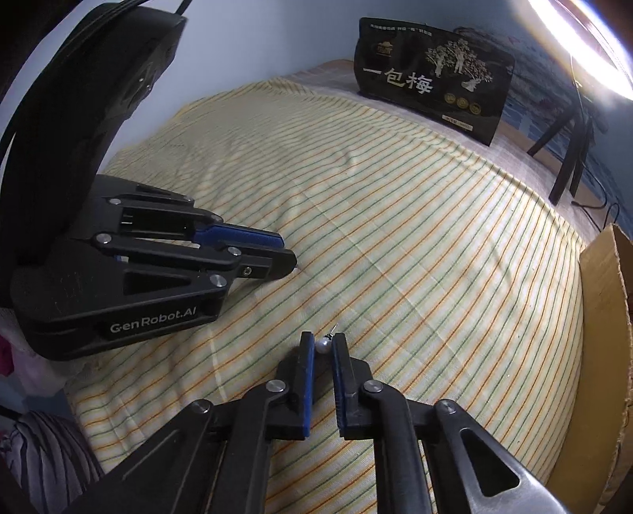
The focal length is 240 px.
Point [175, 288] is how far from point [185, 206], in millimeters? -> approx. 83 millimetres
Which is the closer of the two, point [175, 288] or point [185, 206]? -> point [175, 288]
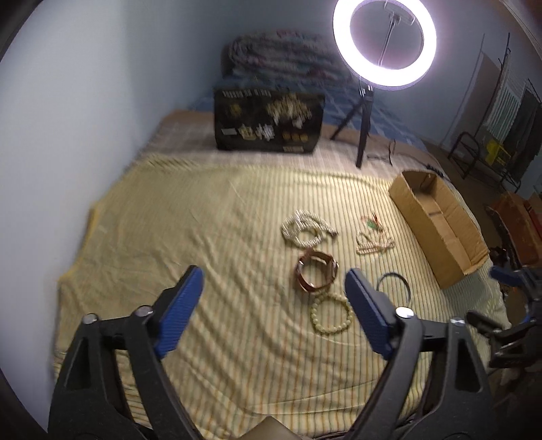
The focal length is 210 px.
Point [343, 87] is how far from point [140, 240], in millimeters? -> approx. 1278 millimetres
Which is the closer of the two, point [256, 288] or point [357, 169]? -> point [256, 288]
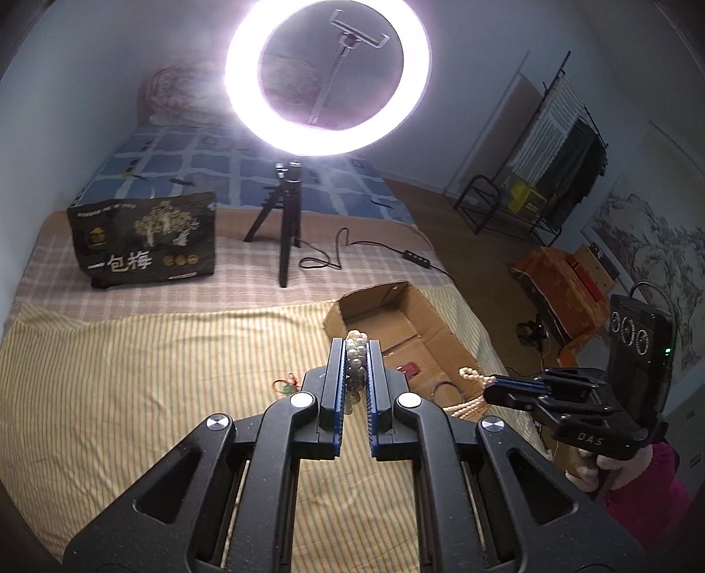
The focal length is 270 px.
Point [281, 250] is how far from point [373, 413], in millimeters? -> approx. 396 millimetres
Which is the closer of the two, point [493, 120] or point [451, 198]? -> point [493, 120]
